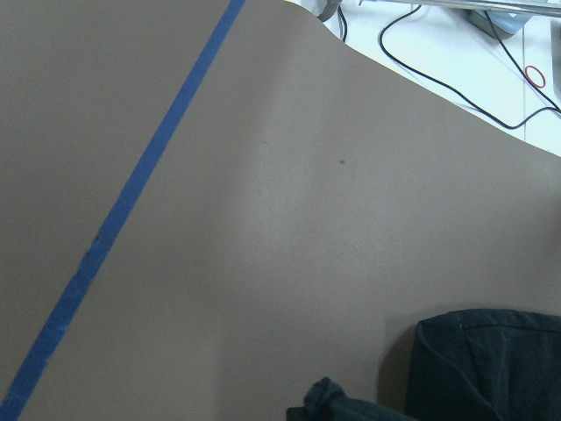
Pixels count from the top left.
Prompt: Is the surface at 534,359 farther from the camera than the surface at 236,373, or is it the other way around?
Response: surface at 534,359

Prompt: Distance of the surface at 395,48 relative to the surface at 418,299? Use millimeters. Digits only.
Response: 391

Prompt: What distance is the surface at 395,48 from the camera at? Use millimeters. Digits only.
Response: 545

